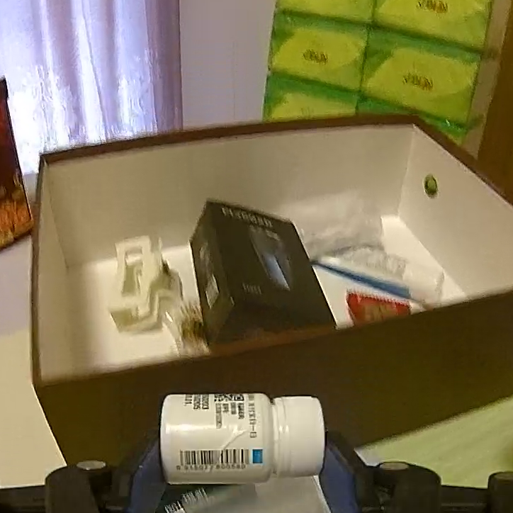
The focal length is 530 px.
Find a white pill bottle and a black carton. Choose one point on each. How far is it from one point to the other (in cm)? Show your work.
White pill bottle: pixel (239, 438), depth ≈ 14.2 cm
Black carton: pixel (258, 285), depth ≈ 35.7 cm
Difference across the image ≈ 5.5 cm
Depth difference = 35.7 − 14.2 = 21.5 cm
Total distance = √(difference across the image² + depth difference²) = √(5.5² + 21.5²) = 22.2 cm
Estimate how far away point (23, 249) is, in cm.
49.1
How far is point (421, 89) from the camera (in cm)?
52.4
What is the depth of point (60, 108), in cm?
132.5
